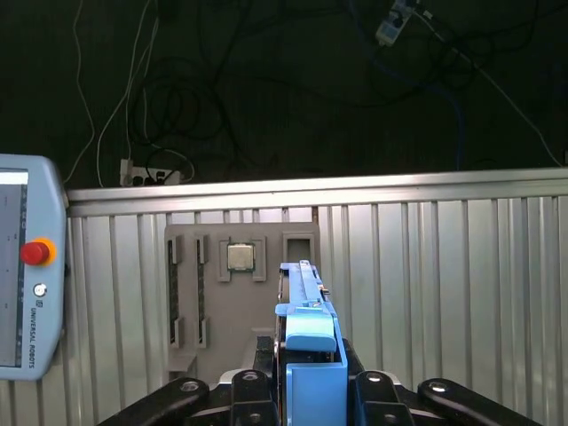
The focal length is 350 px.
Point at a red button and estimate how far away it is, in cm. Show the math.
Pixel: (34, 253)
Edges: (35, 241), (35, 264)
Apparent size = 264 - 241 = 23 px
True size ≈ 2.9 cm
Depth = focal length × true size / apparent size = 350 × 2.9 / 23 = 44.1 cm
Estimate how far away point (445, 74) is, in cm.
127.9
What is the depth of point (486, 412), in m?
0.094
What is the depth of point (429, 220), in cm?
46.7
